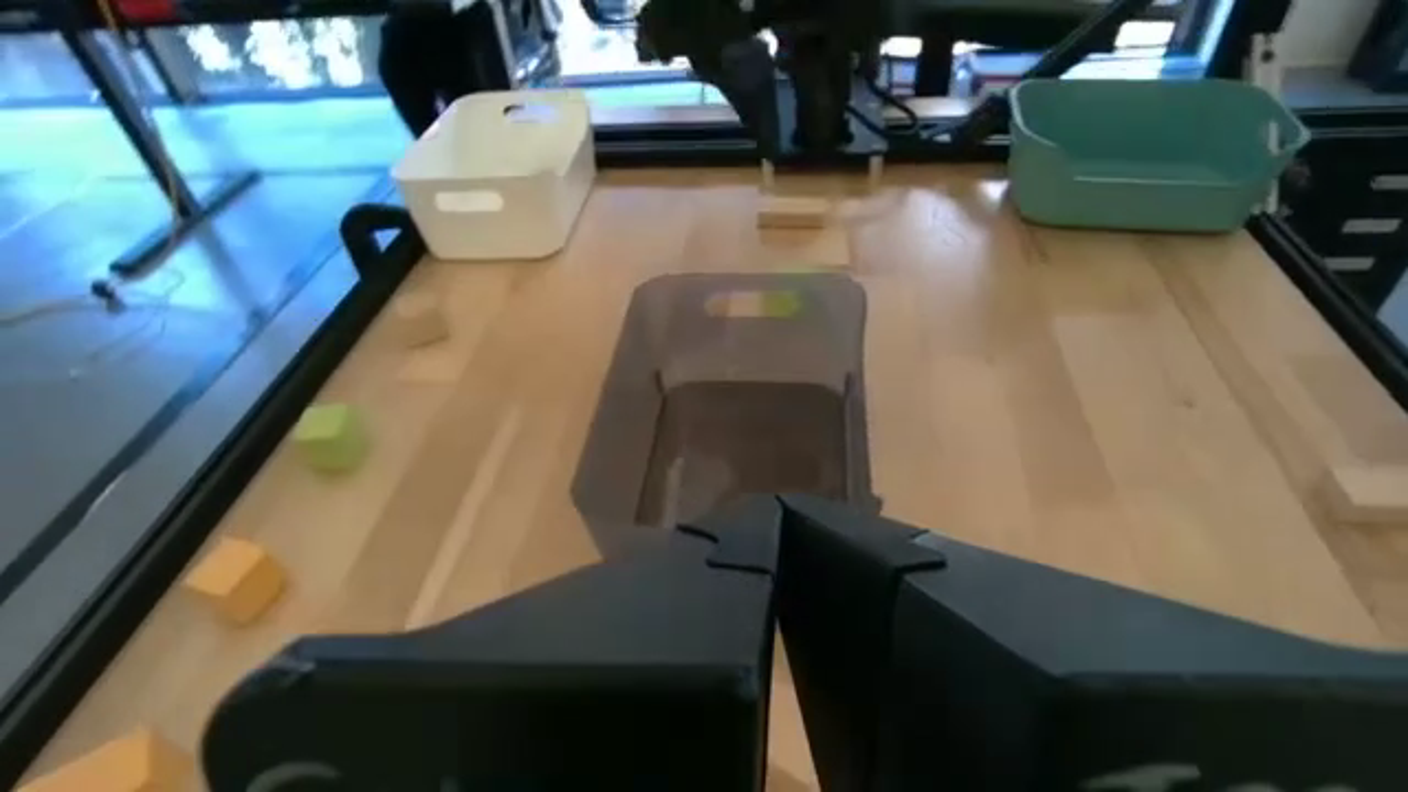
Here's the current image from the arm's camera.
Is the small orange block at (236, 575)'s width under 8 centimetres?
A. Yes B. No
A
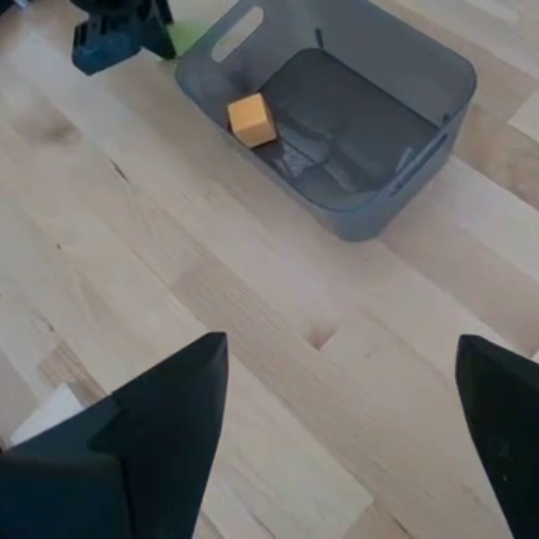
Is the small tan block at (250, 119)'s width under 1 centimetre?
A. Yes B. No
B
